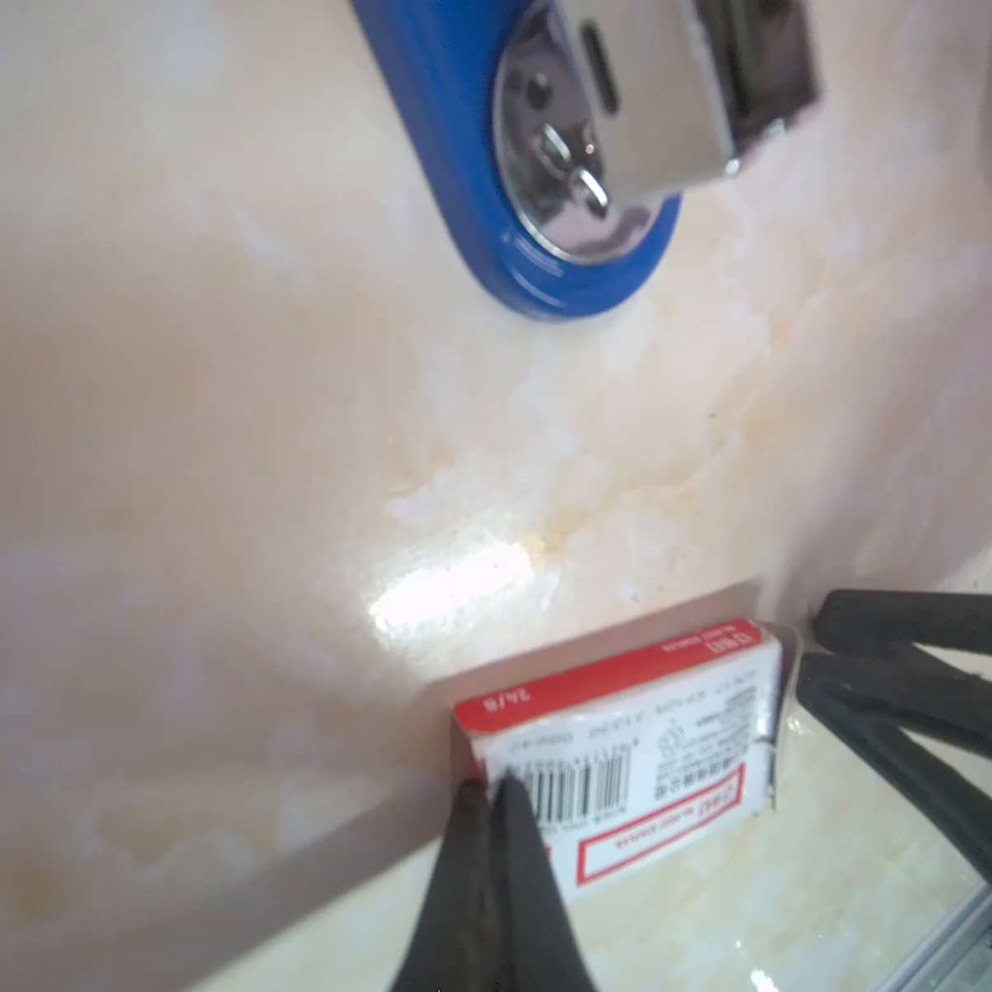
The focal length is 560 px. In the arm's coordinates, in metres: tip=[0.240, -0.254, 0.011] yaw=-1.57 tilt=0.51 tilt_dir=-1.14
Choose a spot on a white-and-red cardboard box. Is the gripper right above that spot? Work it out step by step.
White-and-red cardboard box: pixel (637, 741)
Spot straight below the gripper: (467, 789)
Error right in the picture ~ 0.028 m
Error up in the picture ~ 0.008 m
Picture right, in the arm's axes = (cos(yaw), sin(yaw)) = (cos(-1.57), sin(-1.57)) = (0.001, -1.000)
Picture up, in the arm's axes = (-sin(yaw), cos(yaw)) = (1.000, 0.001)
Move = error right * picture right + error up * picture up = 0.028 * (0.001, -1.000) + 0.008 * (1.000, 0.001) = (0.008, -0.028) m
Goal = tip + move = (0.240, -0.254) + (0.008, -0.028) = (0.248, -0.282) m
Length of the move = sqrt(0.008**2 + (-0.028)**2) = 0.029 m
Lined up (within 0.02 m)? 0.029 >= 0.02, so no
